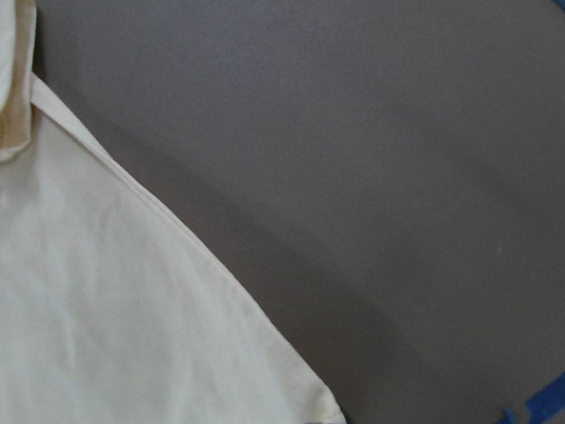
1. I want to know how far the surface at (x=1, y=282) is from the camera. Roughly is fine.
The depth is 22 cm.
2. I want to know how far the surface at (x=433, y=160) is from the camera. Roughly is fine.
The depth is 19 cm.
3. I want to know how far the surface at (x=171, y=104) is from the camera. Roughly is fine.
The depth is 21 cm.
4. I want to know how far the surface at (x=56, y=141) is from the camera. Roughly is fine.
The depth is 22 cm.
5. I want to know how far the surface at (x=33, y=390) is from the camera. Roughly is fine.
The depth is 21 cm.
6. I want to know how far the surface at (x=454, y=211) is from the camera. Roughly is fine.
The depth is 19 cm.
